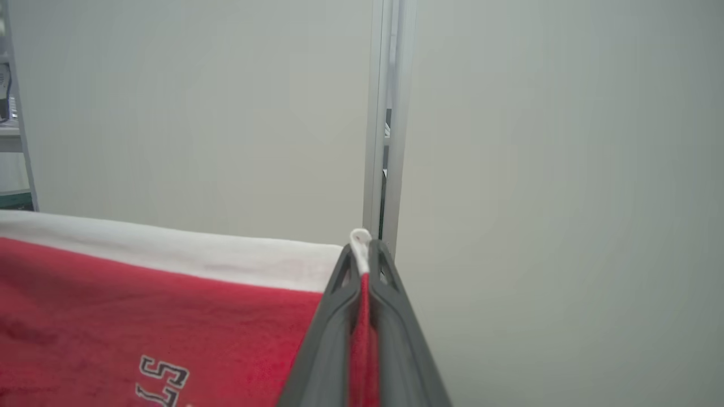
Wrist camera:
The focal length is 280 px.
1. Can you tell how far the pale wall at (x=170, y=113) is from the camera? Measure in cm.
63.9 centimetres.
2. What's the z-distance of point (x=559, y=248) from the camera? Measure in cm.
52.0 centimetres.
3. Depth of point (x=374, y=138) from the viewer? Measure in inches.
22.2 inches.
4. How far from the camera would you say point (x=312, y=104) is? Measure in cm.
57.5 centimetres.
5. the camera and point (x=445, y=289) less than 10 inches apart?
No.
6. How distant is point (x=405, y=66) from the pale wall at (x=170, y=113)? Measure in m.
0.543 metres.
